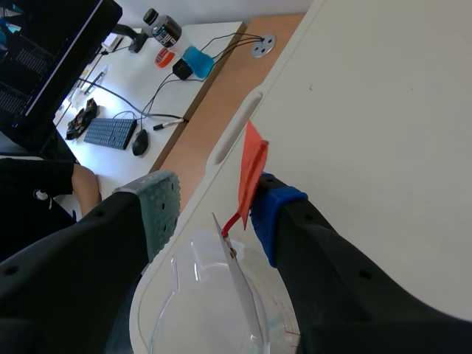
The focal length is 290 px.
Input: Give me the longest visible dimension of the blue liquid seen at 200,63. I need it in inches.
Output: 3 in
Input: Before I pick it up, is the blue liquid seen at 200,63 wider than 1.4 in?
Output: yes
Input: Could you work out the distance between the blue liquid seen at 200,63 and the keyboard seen at 105,132 in inches?
Output: 21 in
